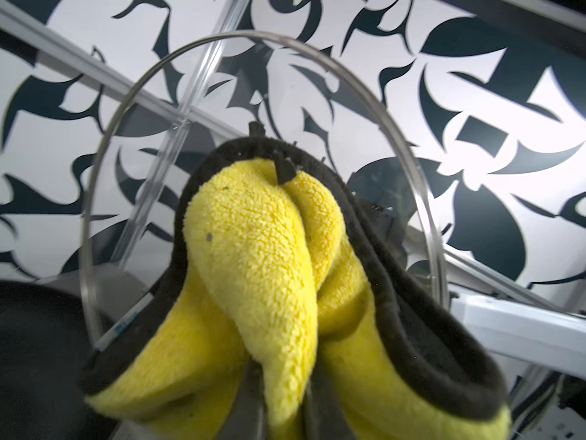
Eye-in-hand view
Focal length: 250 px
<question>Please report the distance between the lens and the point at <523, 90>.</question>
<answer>Roughly 55.6 centimetres.</answer>
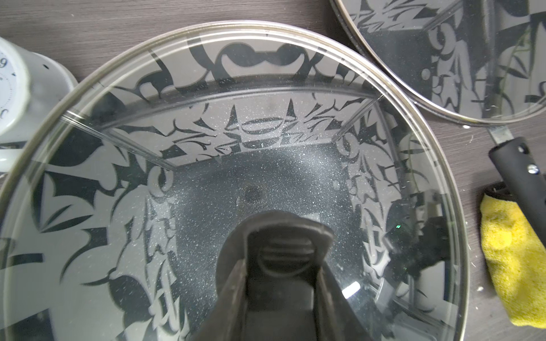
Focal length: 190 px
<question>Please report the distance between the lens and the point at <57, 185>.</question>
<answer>Roughly 12.7 centimetres.</answer>
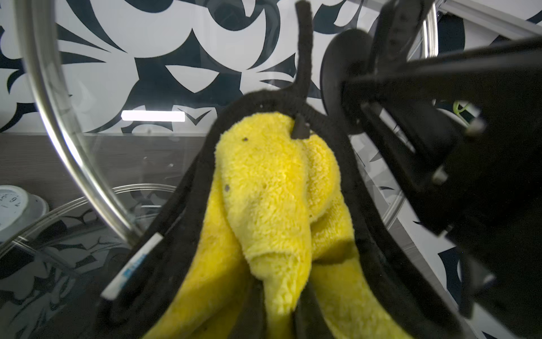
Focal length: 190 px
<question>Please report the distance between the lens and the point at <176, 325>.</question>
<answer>Roughly 7.3 centimetres.</answer>
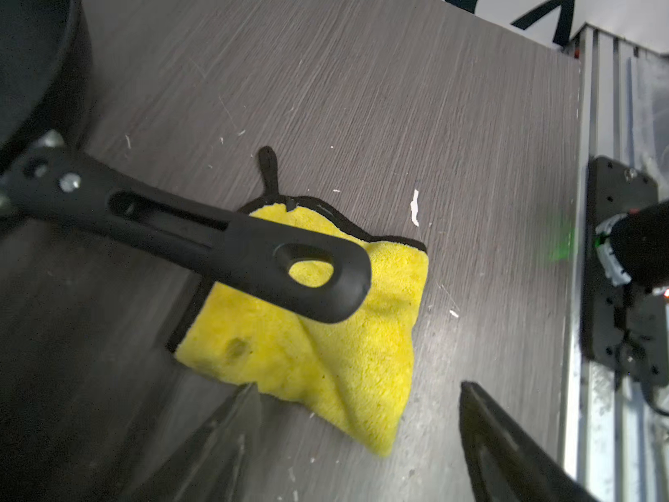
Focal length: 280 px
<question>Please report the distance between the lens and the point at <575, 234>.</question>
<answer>Roughly 25.2 centimetres.</answer>
